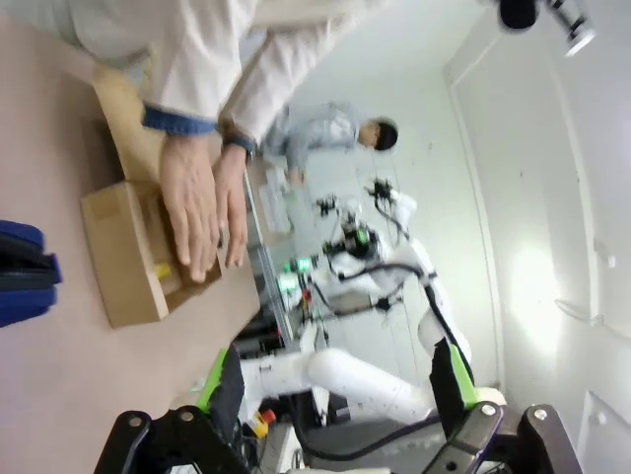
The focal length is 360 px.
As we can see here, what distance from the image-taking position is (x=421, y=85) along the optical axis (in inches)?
124.91

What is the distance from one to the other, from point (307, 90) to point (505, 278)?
2617mm

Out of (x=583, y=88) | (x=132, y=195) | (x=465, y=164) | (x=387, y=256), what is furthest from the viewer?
(x=465, y=164)

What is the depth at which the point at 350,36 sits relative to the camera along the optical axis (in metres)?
2.279

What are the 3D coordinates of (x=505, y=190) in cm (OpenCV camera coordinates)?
(161.1, -44.5, 272.1)

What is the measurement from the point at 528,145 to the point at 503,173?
53.7cm

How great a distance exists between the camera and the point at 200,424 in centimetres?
10.0

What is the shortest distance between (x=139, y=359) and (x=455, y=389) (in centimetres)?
47.9

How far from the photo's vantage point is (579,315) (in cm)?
187.9

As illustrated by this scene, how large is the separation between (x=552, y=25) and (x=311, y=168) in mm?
2413

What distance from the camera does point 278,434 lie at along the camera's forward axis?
1207 mm

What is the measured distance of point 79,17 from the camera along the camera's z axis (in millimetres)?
405

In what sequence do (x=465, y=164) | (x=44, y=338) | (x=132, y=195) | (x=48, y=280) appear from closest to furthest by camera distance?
1. (x=48, y=280)
2. (x=44, y=338)
3. (x=132, y=195)
4. (x=465, y=164)

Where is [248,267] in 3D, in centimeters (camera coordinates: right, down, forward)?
(-20.5, 7.6, 109.1)

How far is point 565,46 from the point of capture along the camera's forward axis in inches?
55.61

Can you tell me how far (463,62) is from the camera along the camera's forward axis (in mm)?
2675

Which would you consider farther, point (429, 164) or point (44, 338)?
point (429, 164)

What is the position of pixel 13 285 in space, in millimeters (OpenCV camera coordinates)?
(-230, 33, 201)

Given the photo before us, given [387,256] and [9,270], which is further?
[387,256]

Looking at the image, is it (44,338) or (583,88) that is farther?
(583,88)

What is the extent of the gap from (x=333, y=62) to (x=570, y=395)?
10.638 feet

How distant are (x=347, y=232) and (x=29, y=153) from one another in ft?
2.564

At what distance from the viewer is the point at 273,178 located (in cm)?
230.3
